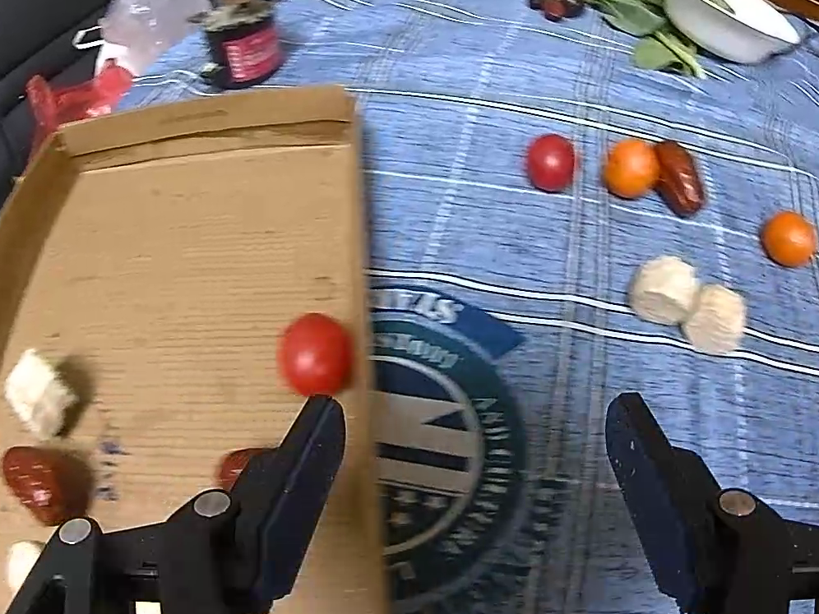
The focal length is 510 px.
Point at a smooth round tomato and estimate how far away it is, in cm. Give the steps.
Pixel: (551, 156)
Edges: (550, 134), (550, 191)
Apparent span = 191 - 134 = 57 px
True span ~ 3.2 cm
Depth = focal length * true span / apparent span = 510 * 3.2 / 57 = 28.6 cm
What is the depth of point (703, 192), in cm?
26.4
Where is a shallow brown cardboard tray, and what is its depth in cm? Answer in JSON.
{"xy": [159, 242], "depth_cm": 23.0}
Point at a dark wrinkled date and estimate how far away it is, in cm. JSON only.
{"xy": [679, 186], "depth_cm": 26.3}
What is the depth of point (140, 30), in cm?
57.6
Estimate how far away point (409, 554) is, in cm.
16.0
